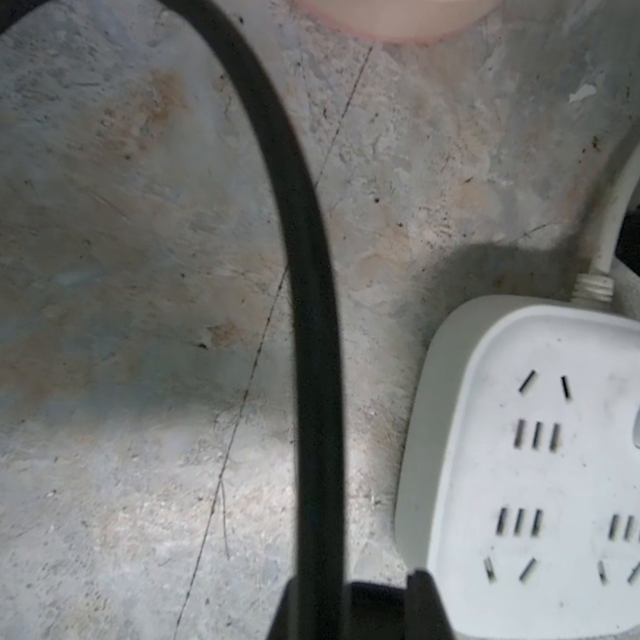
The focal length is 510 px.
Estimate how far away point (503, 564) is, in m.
0.152
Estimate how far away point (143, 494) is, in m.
0.151
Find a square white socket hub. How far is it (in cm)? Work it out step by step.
Position in the image: (563, 400)
Edges: (519, 638), (584, 309)
Size in the image = sqrt((584 - 519)^2 + (638 - 309)^2) = 335 px
Actual size: about 9.6 cm
Distance = focal length * actual size / size in the image = 510 * 9.6 / 335 = 14.6 cm
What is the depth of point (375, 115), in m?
0.156
